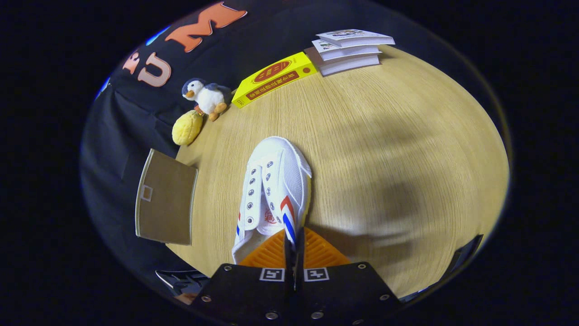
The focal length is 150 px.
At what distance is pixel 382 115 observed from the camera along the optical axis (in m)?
0.18

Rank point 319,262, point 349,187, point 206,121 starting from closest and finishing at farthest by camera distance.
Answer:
point 319,262
point 349,187
point 206,121

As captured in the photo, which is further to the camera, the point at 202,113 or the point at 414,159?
the point at 202,113

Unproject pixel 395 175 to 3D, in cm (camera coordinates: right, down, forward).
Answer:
(12.0, 0.9, 14.7)

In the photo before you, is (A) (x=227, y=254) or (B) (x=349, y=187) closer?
(B) (x=349, y=187)

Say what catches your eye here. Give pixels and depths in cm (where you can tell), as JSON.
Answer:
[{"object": "yellow bumpy plush", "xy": [187, 127], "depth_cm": 46.8}, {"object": "white shoe", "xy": [273, 190]}, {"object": "wooden table", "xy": [384, 158], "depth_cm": 16.0}]

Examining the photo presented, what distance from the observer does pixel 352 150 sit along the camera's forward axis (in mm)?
186

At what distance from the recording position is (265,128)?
0.29 metres

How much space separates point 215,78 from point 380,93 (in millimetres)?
758

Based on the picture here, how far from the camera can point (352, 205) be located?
0.524 ft

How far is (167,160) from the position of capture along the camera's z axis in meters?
0.29

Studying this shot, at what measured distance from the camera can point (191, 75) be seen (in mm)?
480

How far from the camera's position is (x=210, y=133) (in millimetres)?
448

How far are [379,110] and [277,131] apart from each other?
18.7 centimetres

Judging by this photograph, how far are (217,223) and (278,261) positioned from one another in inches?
9.00

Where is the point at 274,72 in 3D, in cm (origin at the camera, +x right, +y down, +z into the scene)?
(-5.4, -31.1, 33.3)

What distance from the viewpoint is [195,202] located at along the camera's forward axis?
0.33m

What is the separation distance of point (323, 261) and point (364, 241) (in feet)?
0.27
